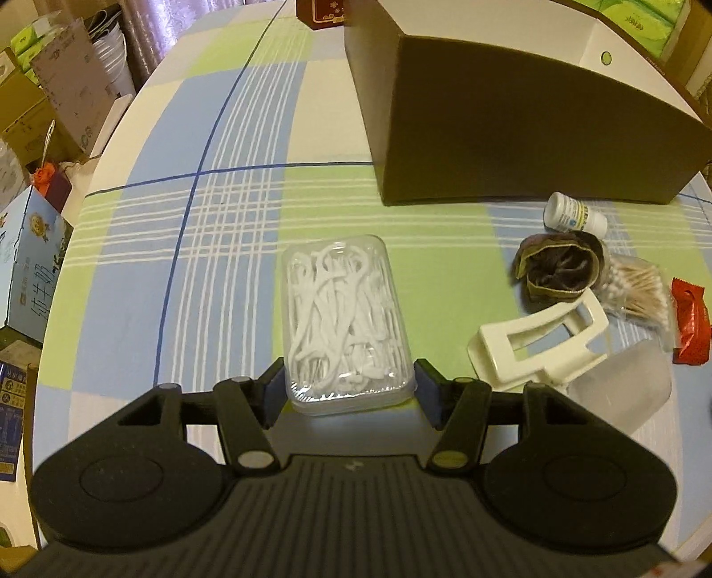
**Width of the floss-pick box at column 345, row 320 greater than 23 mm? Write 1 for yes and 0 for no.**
1

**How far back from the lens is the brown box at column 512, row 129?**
Roughly 160 mm from the viewpoint.

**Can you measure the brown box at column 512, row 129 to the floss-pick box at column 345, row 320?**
Around 142 mm, point to point.

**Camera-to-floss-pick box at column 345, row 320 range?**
That's 143 mm.

